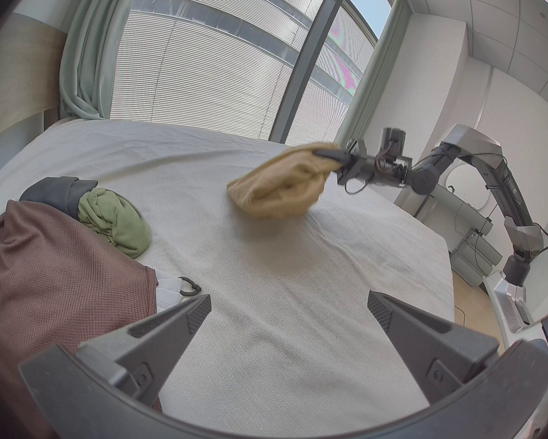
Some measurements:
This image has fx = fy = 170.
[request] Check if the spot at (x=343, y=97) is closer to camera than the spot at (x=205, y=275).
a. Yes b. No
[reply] b
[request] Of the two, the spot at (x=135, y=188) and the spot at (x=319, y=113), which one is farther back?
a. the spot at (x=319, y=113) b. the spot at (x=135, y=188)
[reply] a
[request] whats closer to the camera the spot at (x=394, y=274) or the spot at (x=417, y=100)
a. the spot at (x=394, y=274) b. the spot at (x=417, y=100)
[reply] a
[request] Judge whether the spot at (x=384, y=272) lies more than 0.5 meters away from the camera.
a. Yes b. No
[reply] b
